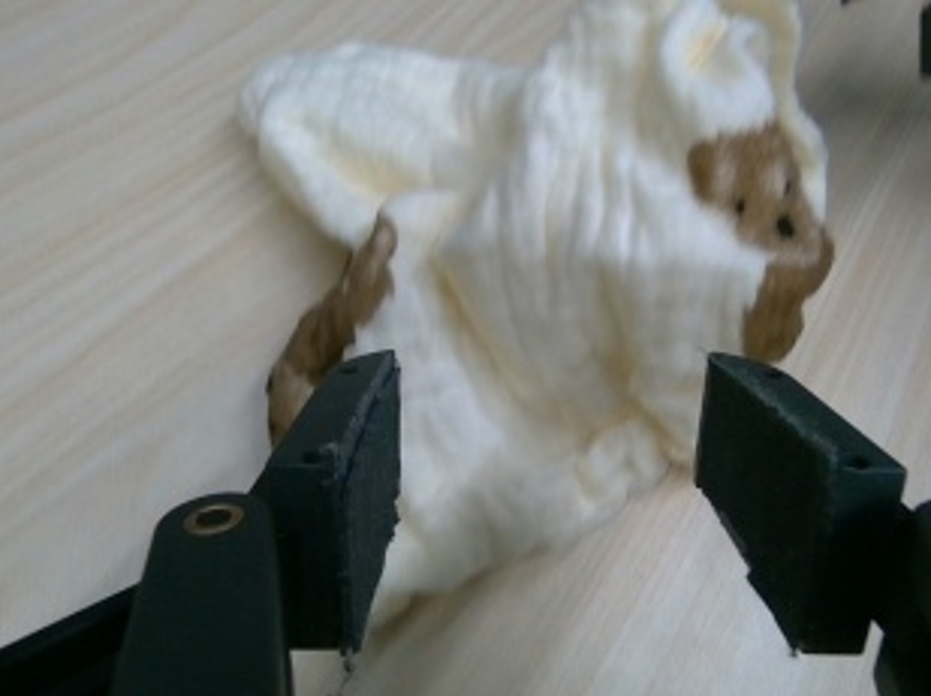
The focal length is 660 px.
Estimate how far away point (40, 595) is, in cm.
13.3
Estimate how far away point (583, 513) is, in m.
0.153
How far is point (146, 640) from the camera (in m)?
0.052
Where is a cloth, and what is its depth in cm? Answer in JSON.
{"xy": [579, 257], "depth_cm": 13.4}
